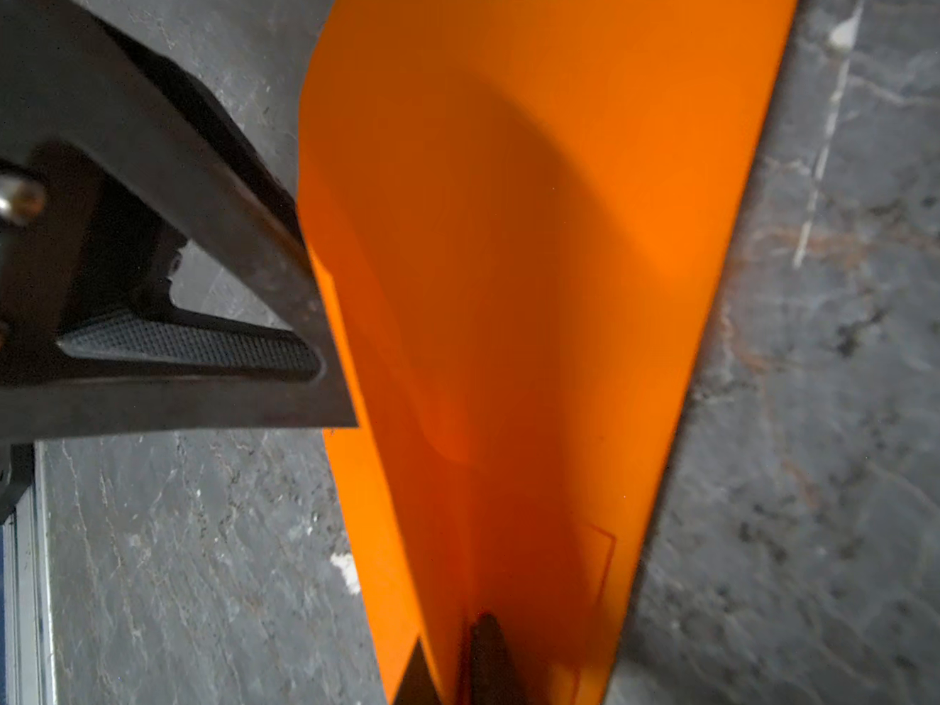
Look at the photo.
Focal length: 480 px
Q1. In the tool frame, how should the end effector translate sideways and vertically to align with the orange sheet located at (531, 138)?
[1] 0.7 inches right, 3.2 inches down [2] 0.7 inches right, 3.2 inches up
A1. [2]

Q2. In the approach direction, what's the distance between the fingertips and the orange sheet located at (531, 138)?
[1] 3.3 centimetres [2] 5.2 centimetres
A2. [2]

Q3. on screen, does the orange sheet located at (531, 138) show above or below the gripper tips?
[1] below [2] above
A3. [2]

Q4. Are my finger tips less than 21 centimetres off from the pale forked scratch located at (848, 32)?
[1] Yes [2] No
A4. [1]

